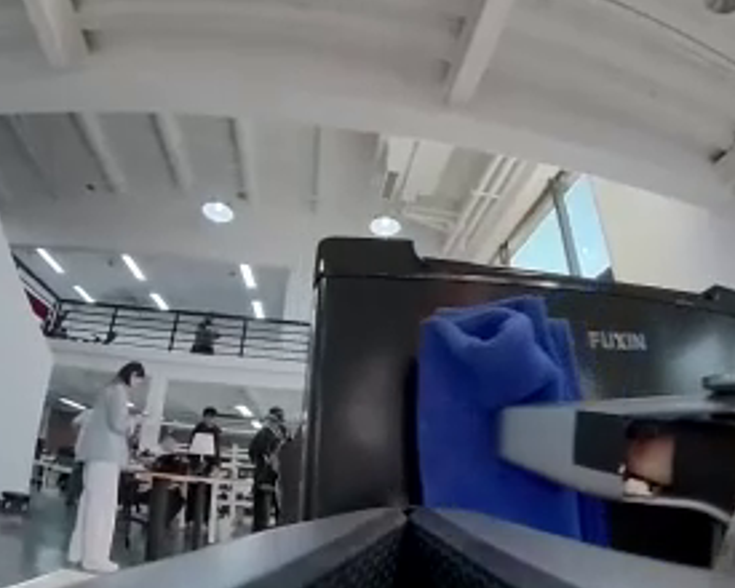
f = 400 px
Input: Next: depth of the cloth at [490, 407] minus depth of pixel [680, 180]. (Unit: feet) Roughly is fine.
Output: -6 feet
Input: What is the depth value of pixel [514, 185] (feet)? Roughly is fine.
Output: 18 feet
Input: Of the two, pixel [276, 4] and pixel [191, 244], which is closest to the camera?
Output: pixel [276, 4]
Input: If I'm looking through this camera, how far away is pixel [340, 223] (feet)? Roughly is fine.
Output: 22 feet
